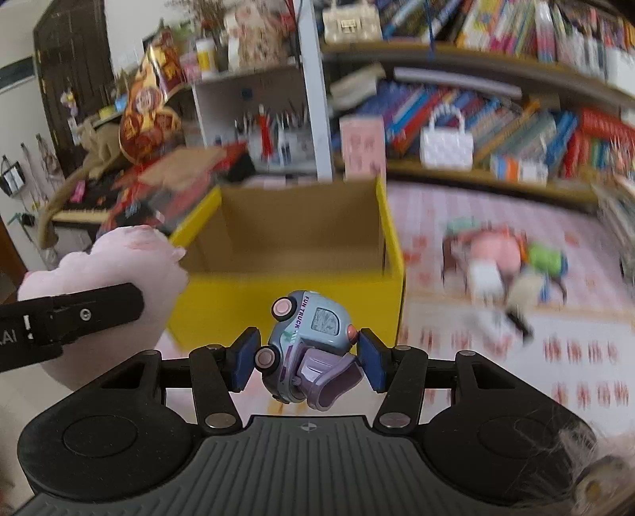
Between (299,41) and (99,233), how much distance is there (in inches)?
26.84

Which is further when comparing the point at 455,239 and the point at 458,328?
the point at 455,239

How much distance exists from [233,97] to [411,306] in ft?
3.051

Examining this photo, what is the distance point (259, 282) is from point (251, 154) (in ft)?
2.317

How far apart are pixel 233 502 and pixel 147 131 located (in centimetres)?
99.7

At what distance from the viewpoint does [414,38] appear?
0.483 meters

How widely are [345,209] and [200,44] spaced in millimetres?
708

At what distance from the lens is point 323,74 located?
0.568 metres

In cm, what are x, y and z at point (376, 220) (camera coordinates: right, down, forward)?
(10.1, -6.3, 42.0)

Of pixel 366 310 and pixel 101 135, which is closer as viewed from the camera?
pixel 366 310

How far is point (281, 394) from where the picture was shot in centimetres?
12.2

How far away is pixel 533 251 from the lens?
13.03 inches

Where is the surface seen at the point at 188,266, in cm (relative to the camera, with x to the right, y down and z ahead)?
(-13.9, 0.4, 33.0)

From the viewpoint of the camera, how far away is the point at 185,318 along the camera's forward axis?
0.275 m

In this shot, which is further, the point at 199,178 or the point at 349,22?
the point at 199,178

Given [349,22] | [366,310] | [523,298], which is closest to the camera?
[366,310]

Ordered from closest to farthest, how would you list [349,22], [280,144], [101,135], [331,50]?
1. [349,22]
2. [331,50]
3. [280,144]
4. [101,135]

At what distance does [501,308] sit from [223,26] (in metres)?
0.972

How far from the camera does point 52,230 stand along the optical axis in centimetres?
88.5

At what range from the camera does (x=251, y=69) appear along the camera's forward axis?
0.572 metres

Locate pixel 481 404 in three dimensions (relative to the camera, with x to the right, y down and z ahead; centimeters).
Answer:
(4.2, 3.3, 5.6)

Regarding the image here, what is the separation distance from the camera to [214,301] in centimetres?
25.7

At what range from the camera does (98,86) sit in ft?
3.731
